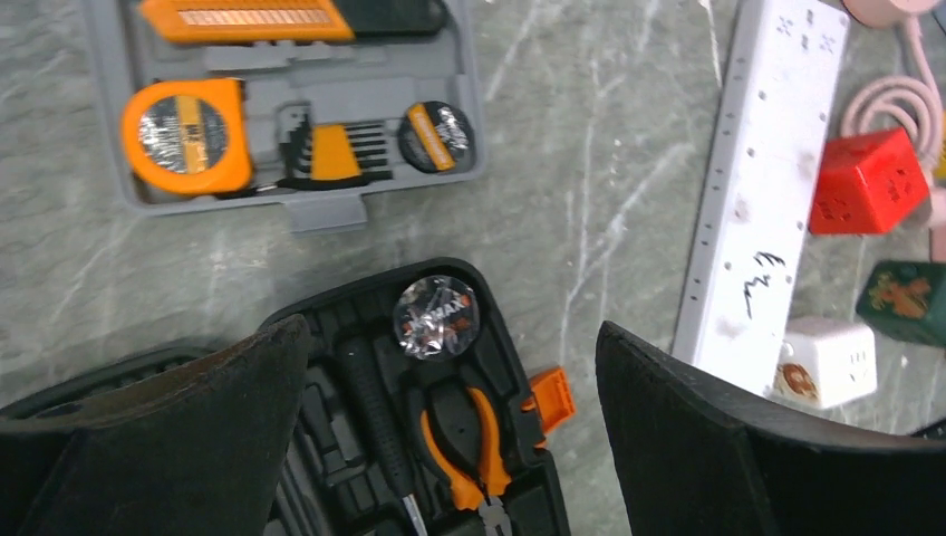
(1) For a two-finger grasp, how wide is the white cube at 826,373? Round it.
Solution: In reality, the white cube at 826,373 is 7 centimeters wide.
